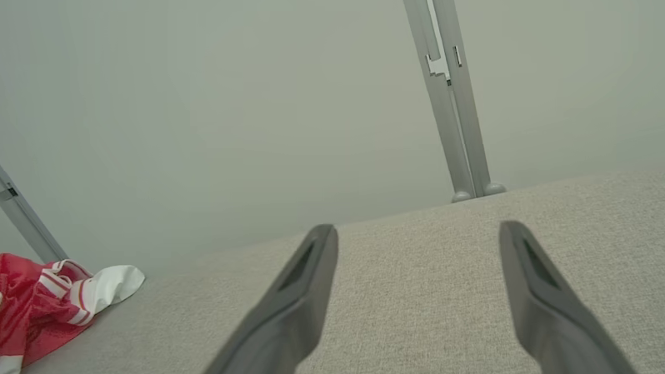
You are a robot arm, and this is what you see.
Measured from the camera, pixel column 121, row 193 is 973 mm away.
Seen from the camera, pixel column 188, row 41 lies at a depth of 781 mm.
Measured from the camera, pixel column 488, row 182 is 749 mm away.
The camera is separated from pixel column 510, row 127 by 695 mm.
The distance from the camera to pixel column 164, row 42 is 794 mm.
